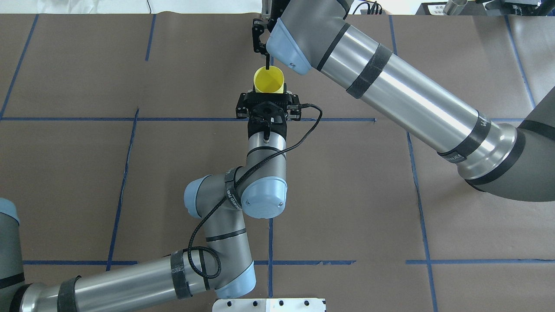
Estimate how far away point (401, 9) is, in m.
1.16
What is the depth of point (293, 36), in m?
0.41
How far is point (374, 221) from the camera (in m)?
0.79
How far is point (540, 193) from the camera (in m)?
0.40
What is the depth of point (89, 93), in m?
0.93
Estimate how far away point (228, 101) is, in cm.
91.8
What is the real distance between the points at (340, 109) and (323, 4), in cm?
53.6
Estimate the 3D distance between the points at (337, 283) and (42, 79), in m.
1.05
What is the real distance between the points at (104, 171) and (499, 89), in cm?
119.5
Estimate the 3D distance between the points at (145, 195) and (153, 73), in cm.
38.8
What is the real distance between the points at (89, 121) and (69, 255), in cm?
37.8
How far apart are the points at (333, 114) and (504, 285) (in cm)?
60.9
